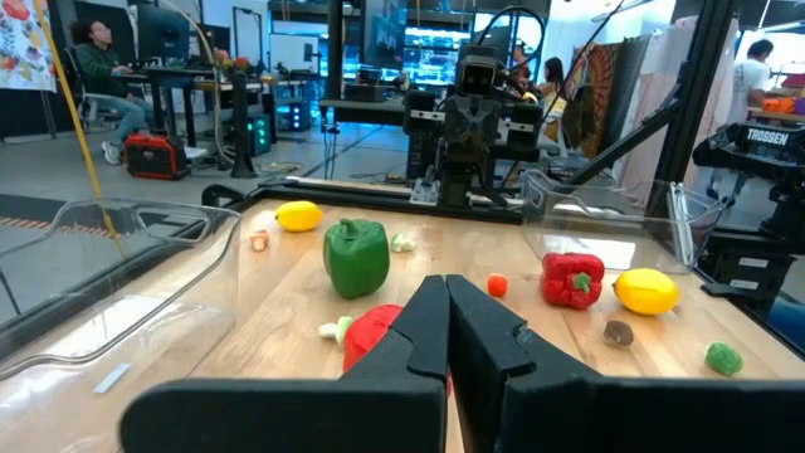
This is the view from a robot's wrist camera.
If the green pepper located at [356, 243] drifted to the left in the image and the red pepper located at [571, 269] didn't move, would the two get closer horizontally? no
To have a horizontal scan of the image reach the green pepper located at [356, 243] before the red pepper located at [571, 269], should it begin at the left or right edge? left
